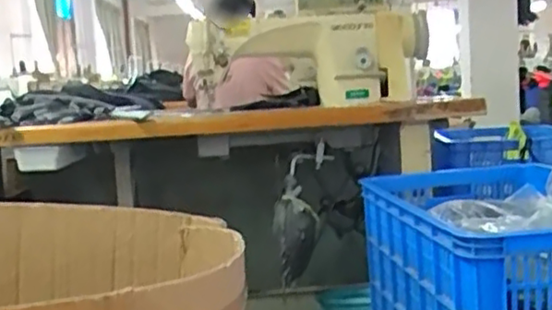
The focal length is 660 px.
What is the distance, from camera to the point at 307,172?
1823 mm

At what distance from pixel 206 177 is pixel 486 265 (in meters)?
1.096

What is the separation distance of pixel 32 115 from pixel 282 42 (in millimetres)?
580

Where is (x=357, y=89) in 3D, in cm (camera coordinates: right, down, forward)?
(18.9, -15.1, 152.1)

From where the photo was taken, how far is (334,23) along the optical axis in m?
1.544

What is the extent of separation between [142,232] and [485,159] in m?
1.170

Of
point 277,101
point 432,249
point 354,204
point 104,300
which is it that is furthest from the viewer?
point 354,204

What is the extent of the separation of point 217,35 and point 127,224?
1.907 ft

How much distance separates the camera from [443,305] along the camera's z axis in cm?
94.9

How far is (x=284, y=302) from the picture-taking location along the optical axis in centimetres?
175.9

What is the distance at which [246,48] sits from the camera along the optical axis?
5.430 feet

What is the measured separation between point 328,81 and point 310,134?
136 millimetres

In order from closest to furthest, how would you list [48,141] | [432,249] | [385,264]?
1. [432,249]
2. [385,264]
3. [48,141]

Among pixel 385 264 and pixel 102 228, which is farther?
pixel 385 264

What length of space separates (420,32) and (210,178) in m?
0.711

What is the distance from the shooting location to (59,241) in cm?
107.0

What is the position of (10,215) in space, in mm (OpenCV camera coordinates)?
(-419, 95, 1063)

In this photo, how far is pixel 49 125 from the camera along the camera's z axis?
142.5cm

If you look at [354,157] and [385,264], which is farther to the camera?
[354,157]

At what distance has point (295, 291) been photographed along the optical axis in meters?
1.765

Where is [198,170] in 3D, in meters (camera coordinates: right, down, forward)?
(-0.216, 0.042, 1.843)

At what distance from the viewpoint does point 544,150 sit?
188.1cm

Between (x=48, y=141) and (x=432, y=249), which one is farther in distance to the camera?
(x=48, y=141)
